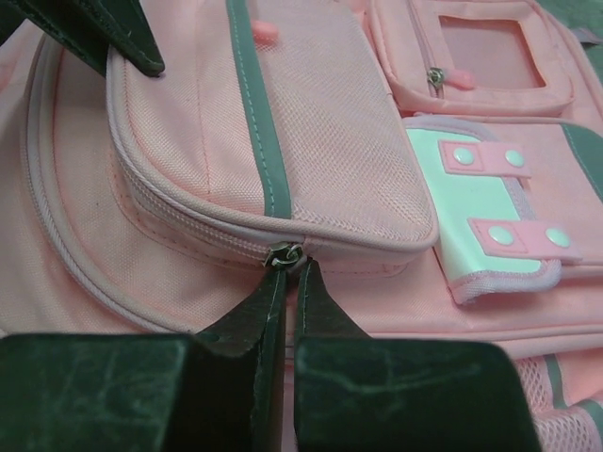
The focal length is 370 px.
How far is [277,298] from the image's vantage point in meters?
0.101

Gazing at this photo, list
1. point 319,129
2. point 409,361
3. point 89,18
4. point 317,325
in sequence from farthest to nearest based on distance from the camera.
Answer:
1. point 319,129
2. point 89,18
3. point 317,325
4. point 409,361

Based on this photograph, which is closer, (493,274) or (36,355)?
(36,355)

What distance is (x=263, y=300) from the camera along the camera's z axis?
0.328 feet

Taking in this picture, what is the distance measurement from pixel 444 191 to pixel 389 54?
4.61 inches

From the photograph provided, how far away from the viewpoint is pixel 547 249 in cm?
18.7

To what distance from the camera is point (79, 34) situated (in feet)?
0.417

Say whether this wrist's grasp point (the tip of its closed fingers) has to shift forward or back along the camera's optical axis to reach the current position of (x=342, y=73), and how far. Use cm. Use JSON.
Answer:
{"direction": "forward", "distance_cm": 3.9}

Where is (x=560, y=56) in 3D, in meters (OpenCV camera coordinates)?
(0.194, -0.130, 0.282)

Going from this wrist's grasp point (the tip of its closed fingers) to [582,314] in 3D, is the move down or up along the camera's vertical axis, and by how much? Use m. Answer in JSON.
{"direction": "down", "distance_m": 0.027}

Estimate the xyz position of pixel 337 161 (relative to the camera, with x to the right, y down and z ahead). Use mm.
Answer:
(12, -26, 152)

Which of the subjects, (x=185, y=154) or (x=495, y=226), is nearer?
(x=185, y=154)

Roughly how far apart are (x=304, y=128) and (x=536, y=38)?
24.9cm

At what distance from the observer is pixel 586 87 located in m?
0.270

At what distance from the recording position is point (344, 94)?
179 millimetres

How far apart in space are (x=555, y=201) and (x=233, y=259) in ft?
0.602

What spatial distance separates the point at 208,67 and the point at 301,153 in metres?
0.053

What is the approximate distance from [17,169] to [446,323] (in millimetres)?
191

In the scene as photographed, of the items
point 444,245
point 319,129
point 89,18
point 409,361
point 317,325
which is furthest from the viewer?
point 444,245

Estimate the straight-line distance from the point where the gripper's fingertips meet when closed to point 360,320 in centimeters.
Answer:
3.7

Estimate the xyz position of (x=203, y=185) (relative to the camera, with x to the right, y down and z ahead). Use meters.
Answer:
(-0.034, -0.012, 0.121)

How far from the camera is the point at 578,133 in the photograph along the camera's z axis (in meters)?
0.245

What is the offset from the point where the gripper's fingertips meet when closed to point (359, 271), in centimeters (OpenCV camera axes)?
(2.8, 0.3, 1.7)

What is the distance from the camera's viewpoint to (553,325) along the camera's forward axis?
0.180 meters

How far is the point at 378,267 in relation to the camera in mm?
167

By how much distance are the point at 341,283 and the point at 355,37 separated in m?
0.147

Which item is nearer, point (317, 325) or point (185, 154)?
point (317, 325)
